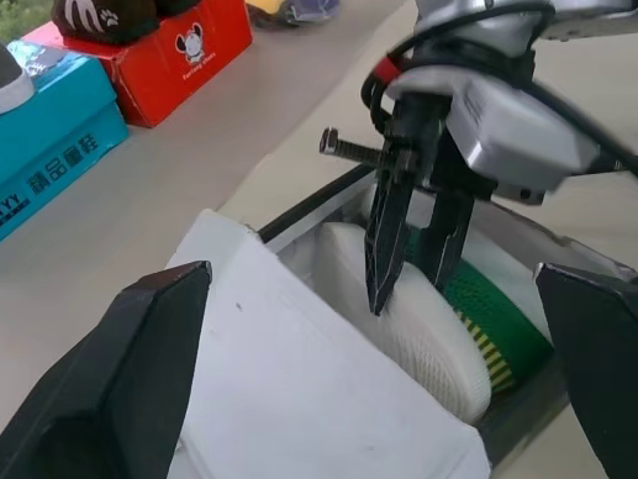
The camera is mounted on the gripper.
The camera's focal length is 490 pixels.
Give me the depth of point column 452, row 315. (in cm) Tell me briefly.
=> I'd say 23.0 cm.
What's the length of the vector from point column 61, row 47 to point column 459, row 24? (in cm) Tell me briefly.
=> It's about 41.9 cm.
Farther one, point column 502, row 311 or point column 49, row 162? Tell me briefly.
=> Probably point column 49, row 162.
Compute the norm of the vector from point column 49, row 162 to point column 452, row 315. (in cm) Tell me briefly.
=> Best guess: 37.5 cm.
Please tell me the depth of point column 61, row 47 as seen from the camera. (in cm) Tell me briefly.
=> 47.3 cm.
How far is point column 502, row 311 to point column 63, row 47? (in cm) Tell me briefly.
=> I get 46.1 cm.
